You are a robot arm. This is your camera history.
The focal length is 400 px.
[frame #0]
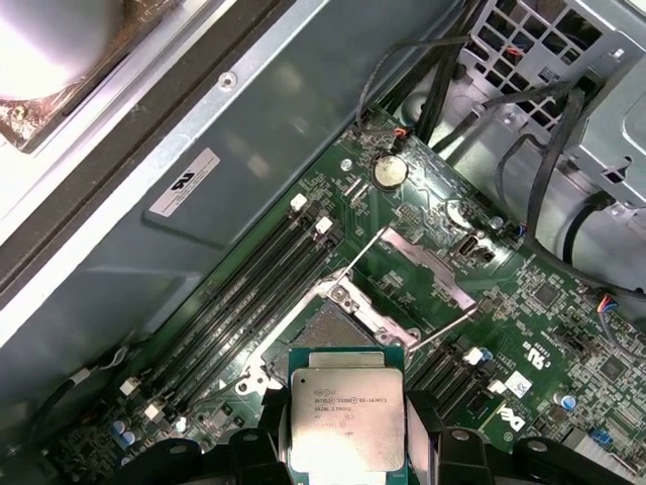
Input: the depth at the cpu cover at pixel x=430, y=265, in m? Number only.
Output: 0.248
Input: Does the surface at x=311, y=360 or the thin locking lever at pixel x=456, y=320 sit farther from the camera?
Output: thin locking lever at pixel x=456, y=320
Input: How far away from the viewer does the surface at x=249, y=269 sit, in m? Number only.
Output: 0.251
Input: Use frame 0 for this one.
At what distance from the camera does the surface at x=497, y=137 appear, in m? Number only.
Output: 0.269
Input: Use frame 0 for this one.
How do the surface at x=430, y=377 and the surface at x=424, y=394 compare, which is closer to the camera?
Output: surface at x=424, y=394
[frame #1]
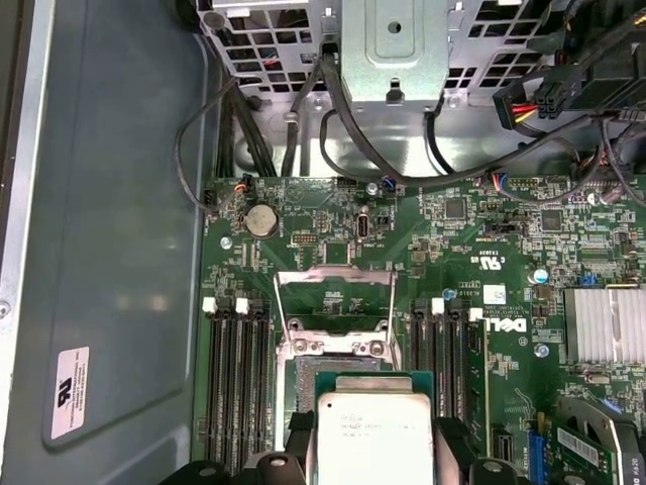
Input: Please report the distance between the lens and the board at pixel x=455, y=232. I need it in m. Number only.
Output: 0.248
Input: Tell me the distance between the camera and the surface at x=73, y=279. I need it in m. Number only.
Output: 0.141
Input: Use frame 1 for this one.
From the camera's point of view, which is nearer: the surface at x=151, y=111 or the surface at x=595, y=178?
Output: surface at x=151, y=111
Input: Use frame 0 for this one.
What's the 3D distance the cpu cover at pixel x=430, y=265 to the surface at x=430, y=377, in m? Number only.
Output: 0.068
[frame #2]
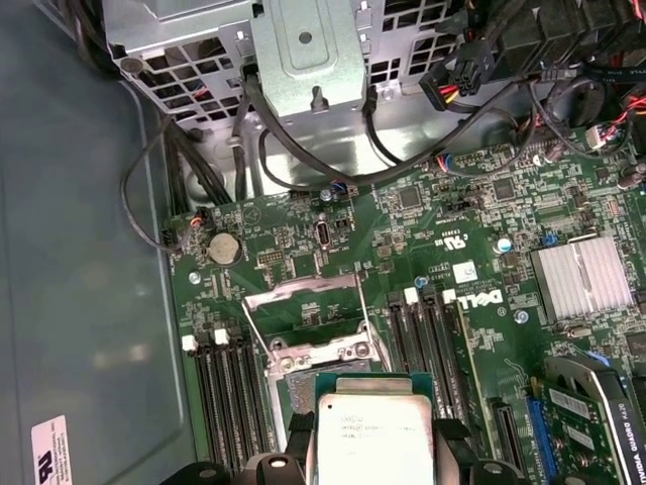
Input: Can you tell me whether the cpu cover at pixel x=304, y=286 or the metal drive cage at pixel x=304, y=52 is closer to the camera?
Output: metal drive cage
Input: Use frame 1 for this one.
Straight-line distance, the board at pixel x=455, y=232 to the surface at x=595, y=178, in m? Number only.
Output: 0.090
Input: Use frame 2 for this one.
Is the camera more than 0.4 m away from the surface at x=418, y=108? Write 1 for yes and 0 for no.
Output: 0
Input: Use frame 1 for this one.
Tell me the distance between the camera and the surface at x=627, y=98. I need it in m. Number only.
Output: 0.195
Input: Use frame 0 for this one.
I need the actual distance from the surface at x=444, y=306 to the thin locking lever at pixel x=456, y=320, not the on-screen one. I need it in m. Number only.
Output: 0.011
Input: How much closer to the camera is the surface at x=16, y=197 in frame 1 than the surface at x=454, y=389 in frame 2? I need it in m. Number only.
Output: 0.127
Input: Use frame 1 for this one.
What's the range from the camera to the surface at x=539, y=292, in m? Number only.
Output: 0.239
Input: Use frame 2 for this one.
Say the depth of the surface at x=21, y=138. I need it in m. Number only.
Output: 0.157
